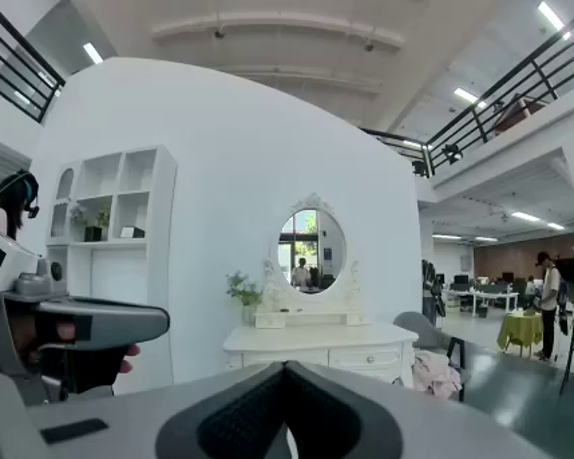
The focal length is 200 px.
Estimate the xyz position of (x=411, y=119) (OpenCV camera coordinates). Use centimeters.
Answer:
(312.0, -287.4, 450.6)

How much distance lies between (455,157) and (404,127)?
2.185 m

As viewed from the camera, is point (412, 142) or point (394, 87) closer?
point (412, 142)

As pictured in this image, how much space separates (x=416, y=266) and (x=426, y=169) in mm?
2819

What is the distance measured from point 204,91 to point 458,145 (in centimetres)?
392.8

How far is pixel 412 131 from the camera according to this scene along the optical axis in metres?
4.818

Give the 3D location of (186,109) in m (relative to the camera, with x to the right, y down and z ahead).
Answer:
(-0.811, -1.018, 1.488)

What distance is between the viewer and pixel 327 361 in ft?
2.667

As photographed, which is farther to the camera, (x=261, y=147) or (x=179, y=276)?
(x=261, y=147)

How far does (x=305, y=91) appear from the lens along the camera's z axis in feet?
15.404

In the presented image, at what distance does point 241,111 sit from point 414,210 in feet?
5.136

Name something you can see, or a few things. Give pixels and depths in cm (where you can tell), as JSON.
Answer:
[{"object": "oval mirror", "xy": [311, 249]}, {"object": "small plant", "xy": [242, 289], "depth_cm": 107.7}]

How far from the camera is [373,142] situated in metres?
1.569

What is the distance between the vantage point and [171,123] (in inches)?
57.11

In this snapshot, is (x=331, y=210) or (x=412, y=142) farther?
(x=412, y=142)

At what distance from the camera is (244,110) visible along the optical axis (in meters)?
1.520

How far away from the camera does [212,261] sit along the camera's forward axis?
1259mm

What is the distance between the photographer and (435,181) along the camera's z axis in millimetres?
3056
